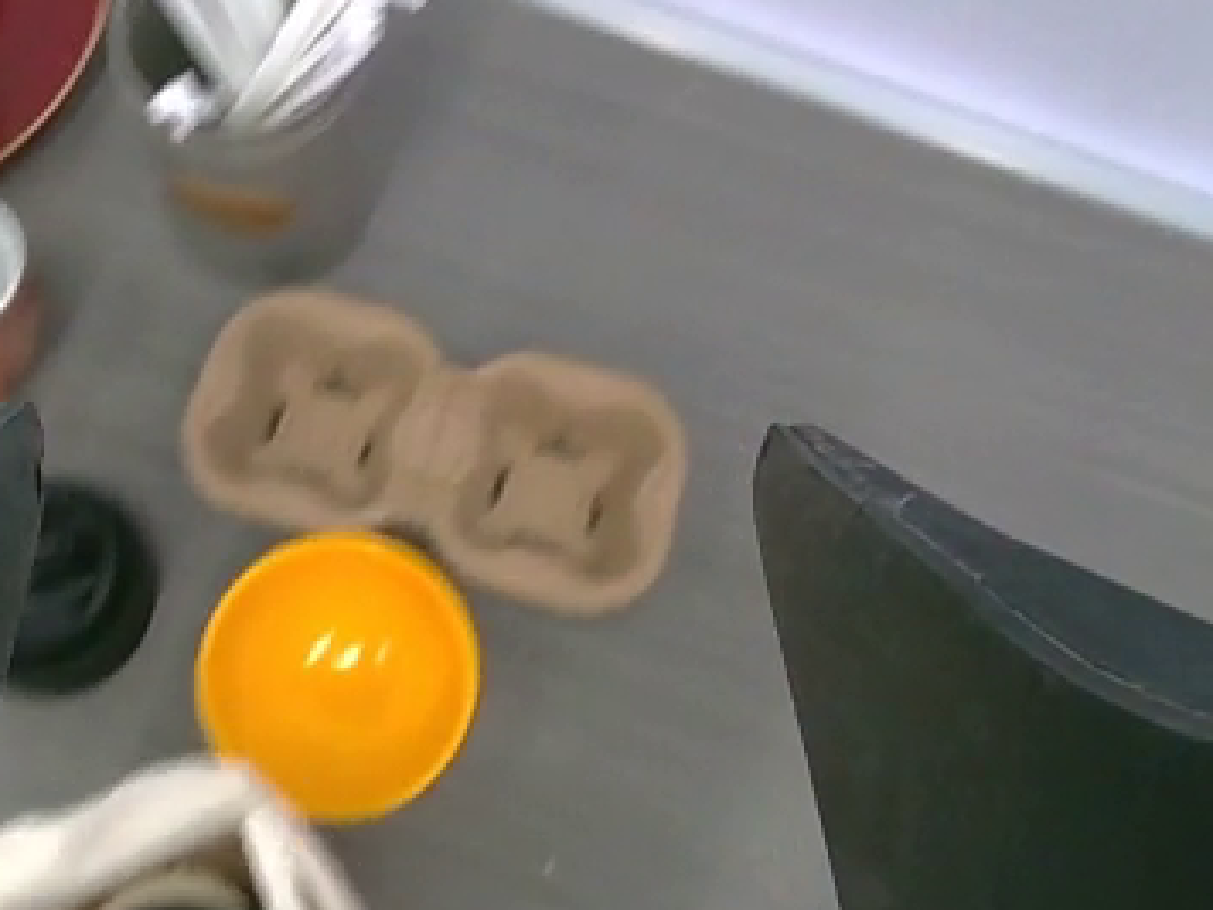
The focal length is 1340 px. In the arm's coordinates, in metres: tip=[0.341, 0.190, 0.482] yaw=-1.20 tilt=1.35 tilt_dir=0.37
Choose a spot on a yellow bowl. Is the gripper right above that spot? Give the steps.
Yellow bowl: pixel (339, 652)
Spot straight below the gripper: (395, 835)
Error right in the picture: about -0.025 m
Error up in the picture: about 0.070 m
Picture right, in the arm's axes = (cos(yaw), sin(yaw)) = (cos(-1.20), sin(-1.20)) = (0.362, -0.932)
Picture up, in the arm's axes = (-sin(yaw), cos(yaw)) = (0.932, 0.362)
Move = error right * picture right + error up * picture up = -0.025 * (0.362, -0.932) + 0.070 * (0.932, 0.362) = (0.056, 0.049) m
Target = tip + move = (0.341, 0.190) + (0.056, 0.049) = (0.397, 0.239) m
Distance to move = sqrt(0.056^2 + 0.049^2) = 0.074 m
Lined up (within 0.02 m)? 0.074 >= 0.02, so no
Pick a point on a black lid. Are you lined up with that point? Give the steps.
Black lid: pixel (90, 598)
Spot straight below the gripper: (395, 835)
Error right in the picture: about -0.129 m
Error up in the picture: about 0.088 m
Picture right, in the arm's axes = (cos(yaw), sin(yaw)) = (cos(-1.20), sin(-1.20)) = (0.362, -0.932)
Picture up, in the arm's axes = (-sin(yaw), cos(yaw)) = (0.932, 0.362)
Move = error right * picture right + error up * picture up = -0.129 * (0.362, -0.932) + 0.088 * (0.932, 0.362) = (0.035, 0.152) m
Target = tip + move = (0.341, 0.190) + (0.035, 0.152) = (0.376, 0.342) m
Distance to move = sqrt(0.035^2 + 0.152^2) = 0.156 m
Lined up (within 0.02 m)? 0.156 >= 0.02, so no
